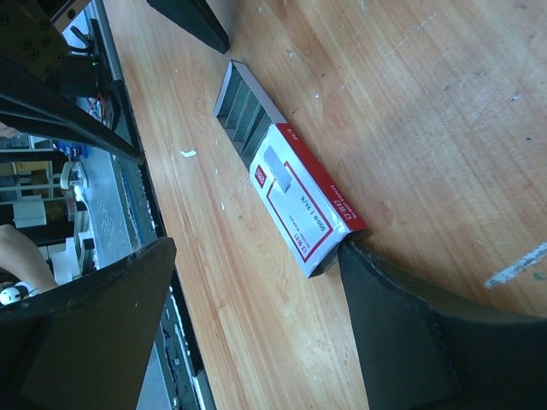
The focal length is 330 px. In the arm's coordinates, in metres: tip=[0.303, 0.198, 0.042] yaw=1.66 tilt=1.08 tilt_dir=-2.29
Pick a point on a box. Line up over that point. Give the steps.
Box: pixel (314, 217)
Where the gripper would land: (293, 238)
Error right in the picture ~ 0.014 m
Error up in the picture ~ 0.013 m
Picture right, in the arm's axes = (cos(yaw), sin(yaw)) = (cos(1.66), sin(1.66)) = (-0.089, 0.996)
Picture up, in the arm's axes = (-sin(yaw), cos(yaw)) = (-0.996, -0.089)
Move = error right * picture right + error up * picture up = 0.014 * (-0.089, 0.996) + 0.013 * (-0.996, -0.089) = (-0.014, 0.013) m
Goal = tip + move = (0.303, 0.198) + (-0.014, 0.013) = (0.289, 0.211) m
Distance to move = sqrt((-0.014)**2 + 0.013**2) = 0.019 m
Lined up before moving (within 0.02 m)? 0.019 < 0.02, so yes
